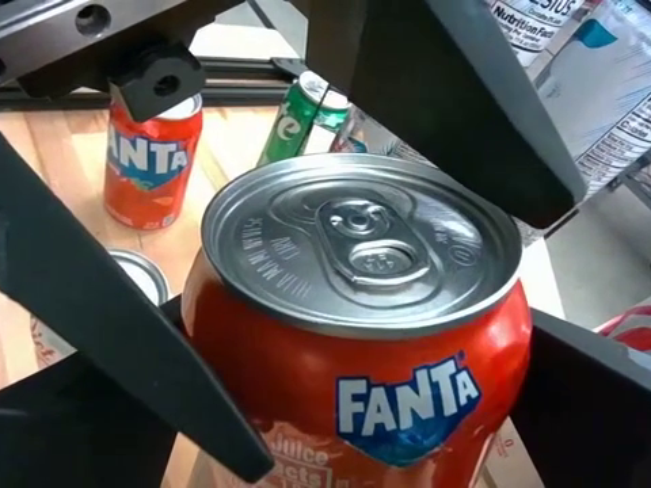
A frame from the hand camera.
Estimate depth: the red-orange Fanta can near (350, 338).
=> Approximately 0.066 m
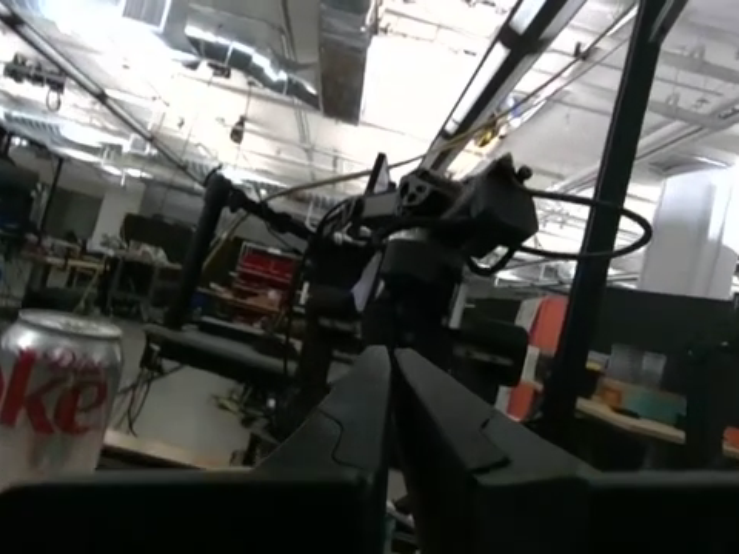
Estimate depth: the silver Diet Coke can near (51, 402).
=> Approximately 0.245 m
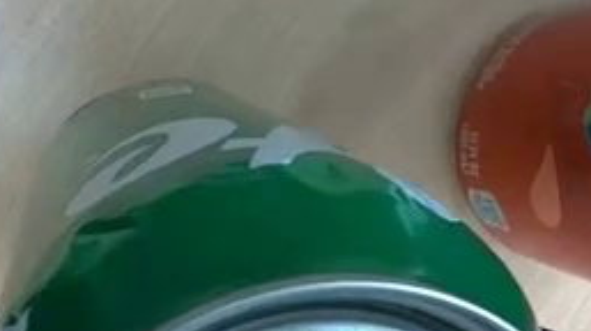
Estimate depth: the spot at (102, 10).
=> Approximately 0.175 m
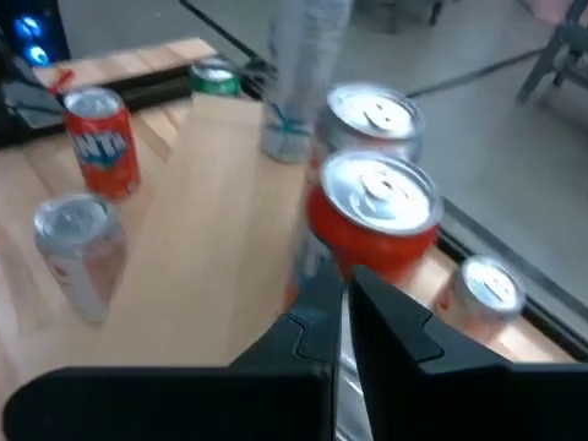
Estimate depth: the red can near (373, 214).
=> Approximately 0.169 m
